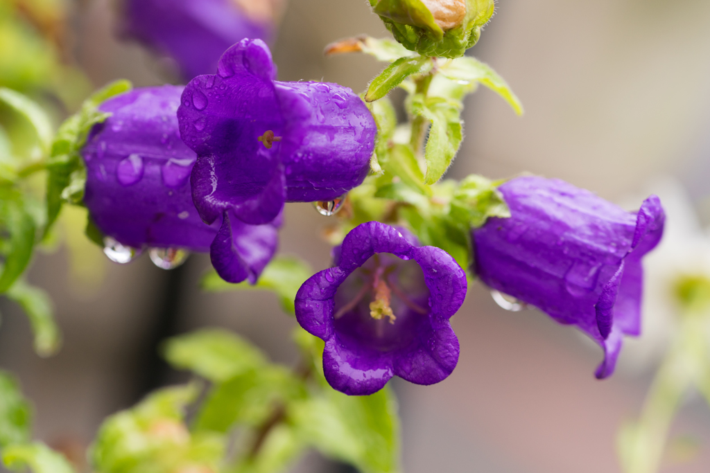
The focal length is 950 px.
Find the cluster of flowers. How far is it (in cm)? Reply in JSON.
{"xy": [376, 269], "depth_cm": 21.5}
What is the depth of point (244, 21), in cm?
35.7
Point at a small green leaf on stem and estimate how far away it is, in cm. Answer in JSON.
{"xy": [268, 280], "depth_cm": 25.3}
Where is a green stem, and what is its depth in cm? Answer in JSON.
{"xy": [419, 119], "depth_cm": 21.6}
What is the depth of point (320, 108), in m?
0.188
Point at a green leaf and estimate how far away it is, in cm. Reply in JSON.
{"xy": [70, 151], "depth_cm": 22.5}
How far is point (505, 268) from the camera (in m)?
0.216
